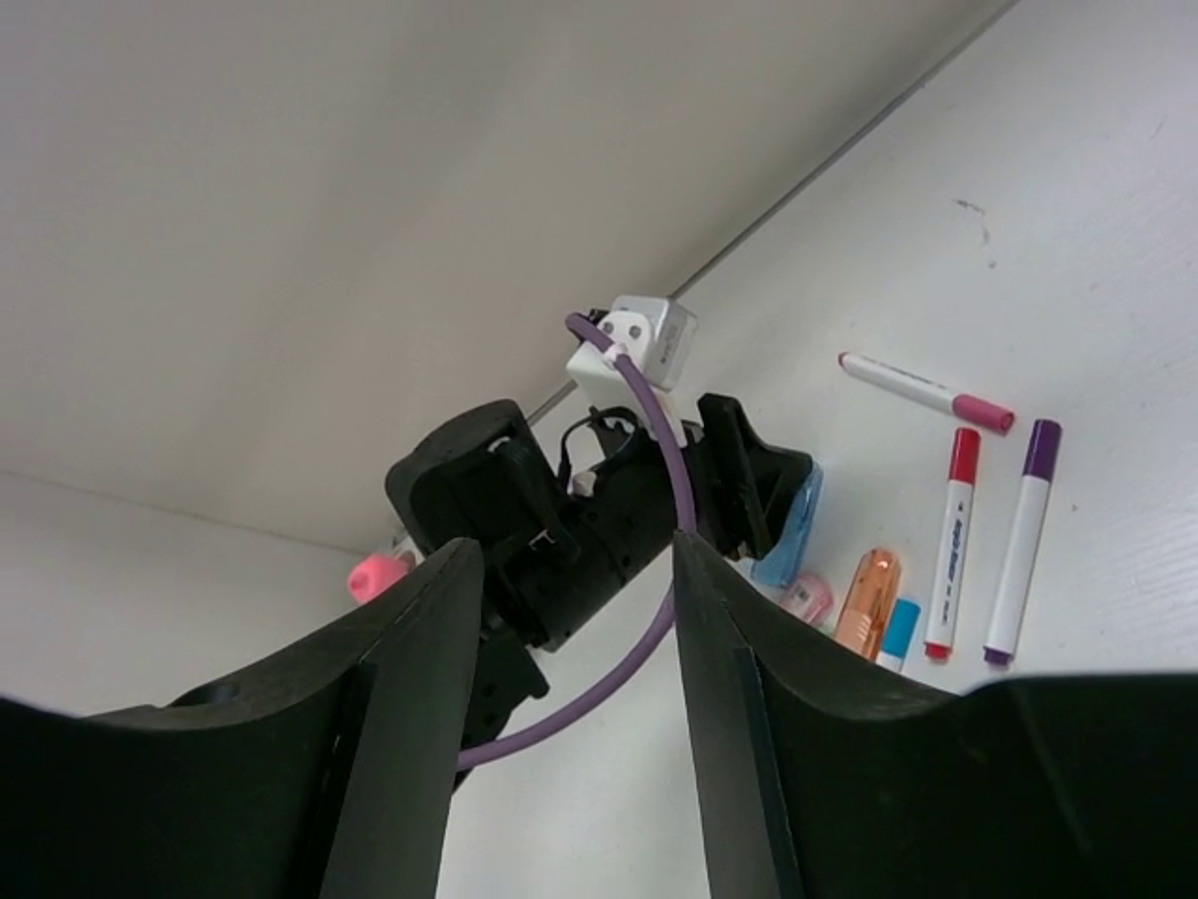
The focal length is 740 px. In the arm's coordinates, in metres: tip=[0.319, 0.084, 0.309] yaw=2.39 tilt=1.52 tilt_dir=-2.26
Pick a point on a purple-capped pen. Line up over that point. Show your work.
Purple-capped pen: at (1026, 534)
Going straight down, the gripper lands at: (1147, 756)
Error right in the image ≈ -0.009 m
Error up in the image ≈ 0.102 m
Image right, in the arm's axes = (cos(yaw), sin(yaw)) = (cos(2.39), sin(2.39)) = (-0.731, 0.683)
Image up, in the arm's axes = (-sin(yaw), cos(yaw)) = (-0.683, -0.731)
Move = error right · image right + error up · image up = -0.009 · (-0.731, 0.683) + 0.102 · (-0.683, -0.731) = (-0.063, -0.081) m
Goal = tip + move = (0.319, 0.084) + (-0.063, -0.081) = (0.256, 0.003) m
Length of the move = √((-0.063)² + (-0.081)²) = 0.103 m
Lined up to begin with (within 0.02 m)? 0.103 ≥ 0.02, so no
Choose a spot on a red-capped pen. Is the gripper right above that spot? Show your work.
Red-capped pen: at (955, 540)
Going straight down, the gripper lands at: (1147, 756)
Error right in the image ≈ -0.043 m
Error up in the image ≈ 0.113 m
Image right, in the arm's axes = (cos(yaw), sin(yaw)) = (cos(2.39), sin(2.39)) = (-0.731, 0.683)
Image up, in the arm's axes = (-sin(yaw), cos(yaw)) = (-0.683, -0.731)
Move = error right · image right + error up · image up = -0.043 · (-0.731, 0.683) + 0.113 · (-0.683, -0.731) = (-0.046, -0.112) m
Goal = tip + move = (0.319, 0.084) + (-0.046, -0.112) = (0.273, -0.028) m
Length of the move = √((-0.046)² + (-0.112)²) = 0.121 m
Lined up (within 0.02 m)? 0.121 ≥ 0.02, so no
